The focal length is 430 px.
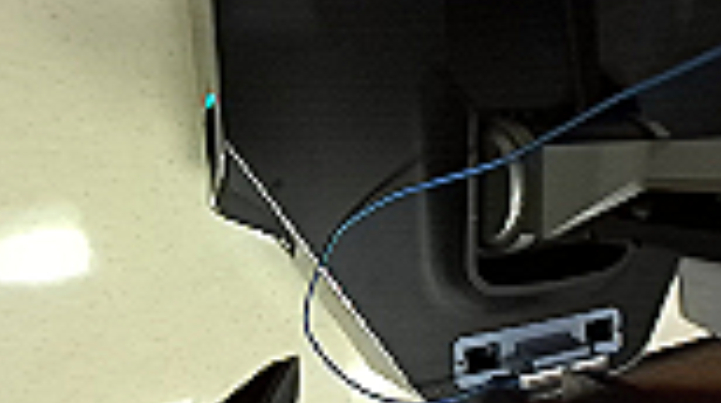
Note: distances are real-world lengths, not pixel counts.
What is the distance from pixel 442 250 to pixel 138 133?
48.7 centimetres

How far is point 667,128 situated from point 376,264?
39.7 centimetres

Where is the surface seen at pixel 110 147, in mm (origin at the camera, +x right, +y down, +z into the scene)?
(-370, -80, 627)

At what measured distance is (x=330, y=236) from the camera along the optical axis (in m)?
0.399

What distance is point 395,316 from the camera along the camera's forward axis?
0.422 meters

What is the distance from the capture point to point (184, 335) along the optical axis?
700 mm

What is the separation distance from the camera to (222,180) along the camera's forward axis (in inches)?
15.42

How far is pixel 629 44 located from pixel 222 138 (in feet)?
1.547

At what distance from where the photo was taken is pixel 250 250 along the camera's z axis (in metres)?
0.702

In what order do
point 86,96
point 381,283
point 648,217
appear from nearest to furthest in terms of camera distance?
1. point 648,217
2. point 381,283
3. point 86,96

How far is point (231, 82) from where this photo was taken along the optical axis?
1.248 ft

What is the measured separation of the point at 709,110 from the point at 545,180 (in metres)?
0.356

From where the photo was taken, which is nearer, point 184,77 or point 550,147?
point 550,147

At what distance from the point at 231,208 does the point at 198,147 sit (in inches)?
9.33

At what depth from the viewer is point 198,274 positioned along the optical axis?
689 mm

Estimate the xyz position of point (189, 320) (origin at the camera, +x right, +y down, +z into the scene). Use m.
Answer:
(-0.280, 0.196, 0.698)

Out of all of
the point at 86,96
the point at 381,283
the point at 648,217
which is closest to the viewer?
the point at 648,217

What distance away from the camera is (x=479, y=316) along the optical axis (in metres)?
0.449

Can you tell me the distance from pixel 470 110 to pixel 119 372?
67.5 cm

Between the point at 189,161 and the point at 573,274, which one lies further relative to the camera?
the point at 189,161

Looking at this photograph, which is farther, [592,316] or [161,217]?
[161,217]

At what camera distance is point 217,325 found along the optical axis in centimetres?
71.1

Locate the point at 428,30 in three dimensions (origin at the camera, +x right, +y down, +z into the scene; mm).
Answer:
(67, -169, 419)
